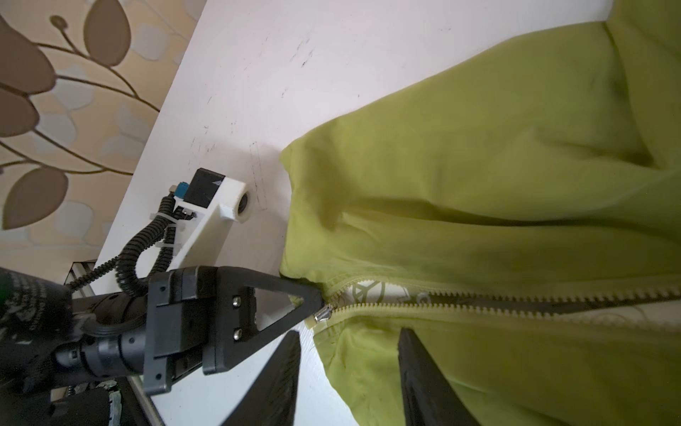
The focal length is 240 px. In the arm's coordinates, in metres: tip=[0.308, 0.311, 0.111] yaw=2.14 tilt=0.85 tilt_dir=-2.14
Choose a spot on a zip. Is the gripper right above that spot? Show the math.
Zip: pixel (405, 303)
Spot straight below the gripper: (395, 318)
Gap right in the picture ≈ 0.005 m
Gap up in the picture ≈ 0.008 m
Picture right, in the arm's axes = (cos(yaw), sin(yaw)) = (cos(2.14), sin(2.14)) = (-0.539, 0.842)
Picture up, in the arm's axes = (-sin(yaw), cos(yaw)) = (-0.842, -0.539)
Move = gap right × picture right + gap up × picture up = 0.005 × (-0.539, 0.842) + 0.008 × (-0.842, -0.539) = (-0.009, 0.000) m
Goal = tip + move = (0.308, 0.311) + (-0.009, 0.000) = (0.299, 0.311) m
Length of the move = √((-0.009)² + 0.000²) = 0.009 m
Lined up (within 0.02 m)? 0.009 < 0.02, so yes
